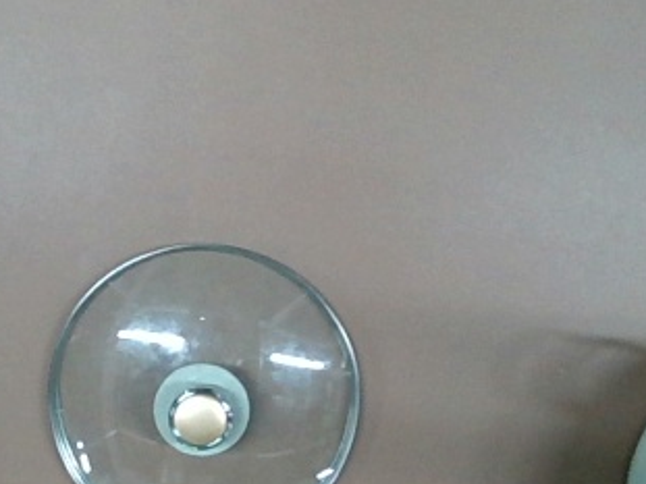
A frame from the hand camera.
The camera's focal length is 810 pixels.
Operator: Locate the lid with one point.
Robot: (206,395)
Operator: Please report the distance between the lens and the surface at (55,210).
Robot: 59.8 cm
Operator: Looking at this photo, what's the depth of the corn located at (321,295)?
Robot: not visible
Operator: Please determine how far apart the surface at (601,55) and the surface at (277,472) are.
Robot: 40.0 cm
